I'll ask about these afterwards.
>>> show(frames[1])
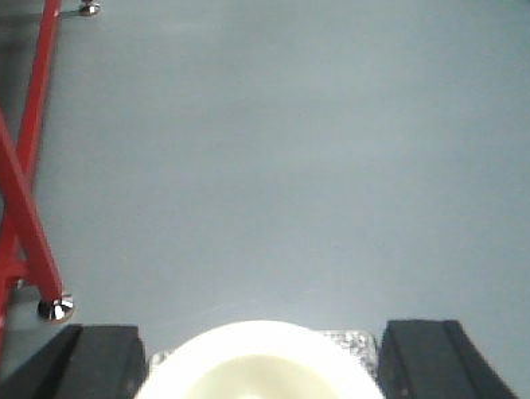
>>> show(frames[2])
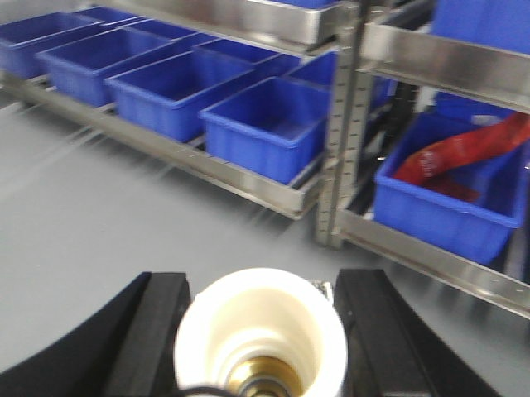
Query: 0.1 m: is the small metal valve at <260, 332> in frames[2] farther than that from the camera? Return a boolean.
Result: True
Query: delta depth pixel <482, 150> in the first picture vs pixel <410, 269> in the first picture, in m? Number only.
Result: 0.29
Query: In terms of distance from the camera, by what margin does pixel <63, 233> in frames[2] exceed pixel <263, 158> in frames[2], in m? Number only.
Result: 0.29
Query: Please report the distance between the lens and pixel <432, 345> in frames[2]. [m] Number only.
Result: 0.09
